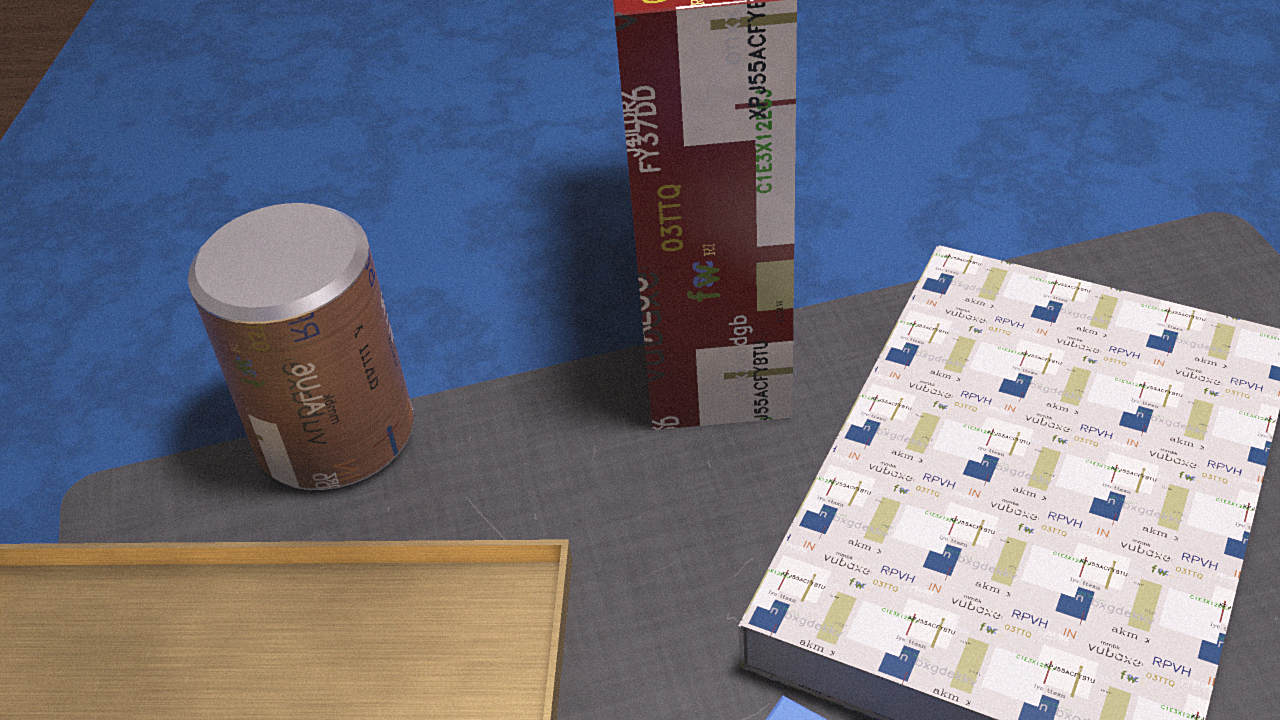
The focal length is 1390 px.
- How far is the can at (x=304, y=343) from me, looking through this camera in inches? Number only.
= 21.9
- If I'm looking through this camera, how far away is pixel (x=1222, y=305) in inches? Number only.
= 26.2
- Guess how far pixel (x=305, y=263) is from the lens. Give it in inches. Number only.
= 22.1
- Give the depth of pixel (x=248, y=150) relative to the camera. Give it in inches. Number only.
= 32.2
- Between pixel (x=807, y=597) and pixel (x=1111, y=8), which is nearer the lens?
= pixel (x=807, y=597)
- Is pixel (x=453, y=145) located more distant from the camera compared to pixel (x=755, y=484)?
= yes
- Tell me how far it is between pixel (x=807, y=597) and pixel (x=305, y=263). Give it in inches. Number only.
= 9.4
